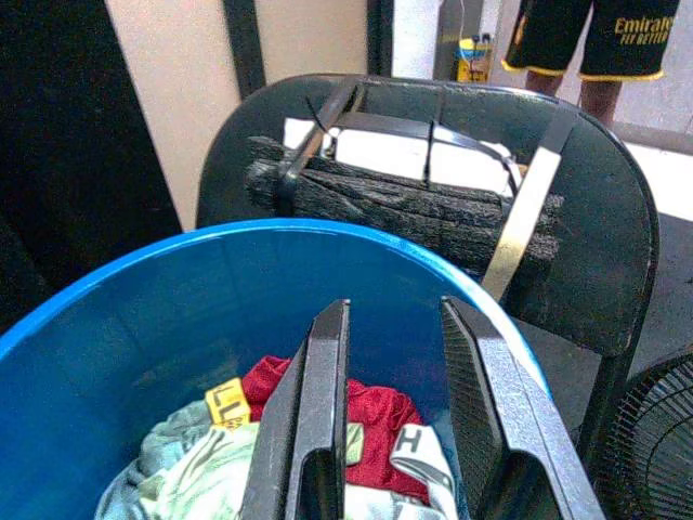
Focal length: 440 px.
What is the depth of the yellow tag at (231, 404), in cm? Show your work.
True size ≈ 3.1 cm
Opposite edges: (210, 411), (245, 400)
Size in pixels = √((245 − 210)² + (411 − 400)²) = 37 px
Depth = focal length × true size ÷ size in pixels = 440 × 3.1 ÷ 37 = 36.9 cm
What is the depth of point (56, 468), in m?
0.28
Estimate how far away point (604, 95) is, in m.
1.01
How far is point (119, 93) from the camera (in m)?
0.36
